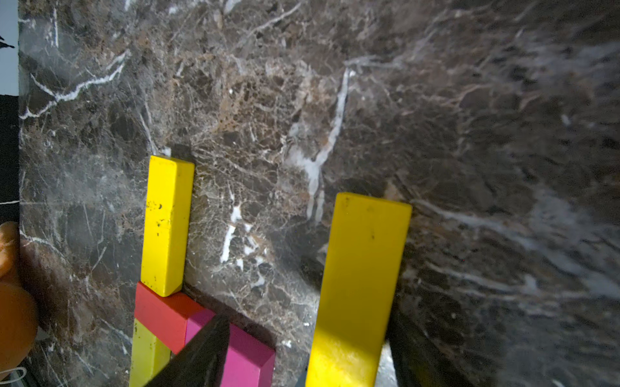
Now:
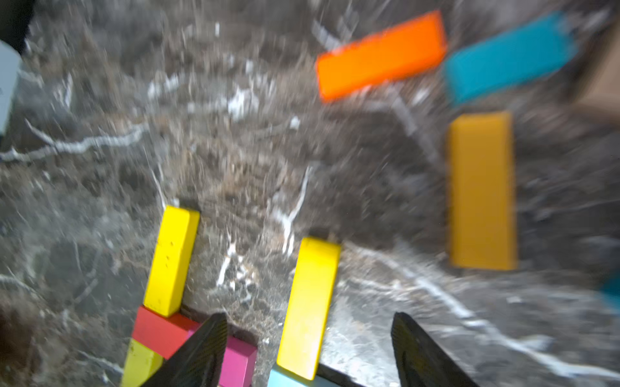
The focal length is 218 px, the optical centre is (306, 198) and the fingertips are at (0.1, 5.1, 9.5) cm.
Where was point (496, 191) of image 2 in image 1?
out of view
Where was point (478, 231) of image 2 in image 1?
out of view
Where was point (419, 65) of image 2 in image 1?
out of view
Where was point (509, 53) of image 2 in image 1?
out of view
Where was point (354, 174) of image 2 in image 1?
[441, 70]
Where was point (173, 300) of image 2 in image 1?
[170, 279]
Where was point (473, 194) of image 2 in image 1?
out of view
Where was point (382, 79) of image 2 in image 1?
out of view
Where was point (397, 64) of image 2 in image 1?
out of view
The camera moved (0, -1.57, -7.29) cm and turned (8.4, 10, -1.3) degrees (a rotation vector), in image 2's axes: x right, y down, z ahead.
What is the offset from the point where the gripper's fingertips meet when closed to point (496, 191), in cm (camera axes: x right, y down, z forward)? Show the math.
Match in image 1: out of view, so can't triangulate
Depth ≈ 13.5 cm
Right of the camera = (x - centre x) × depth / focal length = (496 - 306) × 13.5 / 218 = 11.8 cm
Down from the camera = (y - centre y) × depth / focal length = (191 - 198) × 13.5 / 218 = -0.4 cm
Offset = (right, down, depth) - fingertips = (11.8, -0.4, 13.5) - (0.1, 5.1, 9.5) = (11.7, -5.5, 4.0) cm
Between the fingers? no
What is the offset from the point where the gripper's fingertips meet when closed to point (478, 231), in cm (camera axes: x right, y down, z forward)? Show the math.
Match in image 1: out of view, so can't triangulate
Depth ≈ 13.6 cm
Right of the camera ≈ 10.7 cm
Down from the camera ≈ 1.9 cm
Offset = (right, down, depth) - fingertips = (10.7, 1.9, 13.6) - (0.1, 5.1, 9.5) = (10.6, -3.2, 4.1) cm
Between the fingers? no
